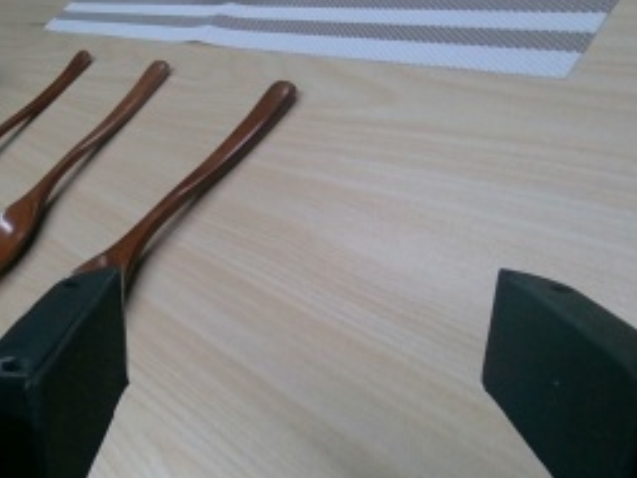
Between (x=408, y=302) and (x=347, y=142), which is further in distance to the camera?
(x=347, y=142)

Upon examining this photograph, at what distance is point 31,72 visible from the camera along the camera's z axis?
0.429 meters

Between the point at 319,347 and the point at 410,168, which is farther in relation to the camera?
the point at 410,168

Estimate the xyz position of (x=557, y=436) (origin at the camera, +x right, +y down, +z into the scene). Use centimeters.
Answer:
(3.5, 2.9, 8.5)

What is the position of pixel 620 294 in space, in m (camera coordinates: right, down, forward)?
(0.083, 0.016, 0.162)

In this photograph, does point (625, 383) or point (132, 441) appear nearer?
point (625, 383)

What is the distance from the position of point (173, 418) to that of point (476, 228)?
12.3 cm

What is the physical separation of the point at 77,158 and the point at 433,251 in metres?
0.215

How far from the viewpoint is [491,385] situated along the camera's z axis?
0.106m

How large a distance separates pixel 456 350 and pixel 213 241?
11.2 cm

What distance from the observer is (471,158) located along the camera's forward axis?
21.1 centimetres

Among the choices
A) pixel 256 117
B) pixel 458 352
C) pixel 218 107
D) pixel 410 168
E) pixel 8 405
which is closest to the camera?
pixel 8 405

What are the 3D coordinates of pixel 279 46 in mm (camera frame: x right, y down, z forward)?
(-22, -106, 308)

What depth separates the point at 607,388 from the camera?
2.94 inches

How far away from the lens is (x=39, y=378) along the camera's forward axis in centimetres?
6.2

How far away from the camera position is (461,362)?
0.543 ft

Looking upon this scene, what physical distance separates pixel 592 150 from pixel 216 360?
5.78 inches

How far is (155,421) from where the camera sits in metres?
0.189

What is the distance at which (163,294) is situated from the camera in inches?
8.88

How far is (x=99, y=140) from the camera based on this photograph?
0.311 m

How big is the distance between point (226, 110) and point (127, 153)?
0.062 m

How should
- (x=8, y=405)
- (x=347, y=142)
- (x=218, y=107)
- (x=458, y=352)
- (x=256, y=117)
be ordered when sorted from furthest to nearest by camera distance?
(x=218, y=107)
(x=256, y=117)
(x=347, y=142)
(x=458, y=352)
(x=8, y=405)

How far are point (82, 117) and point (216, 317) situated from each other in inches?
8.37
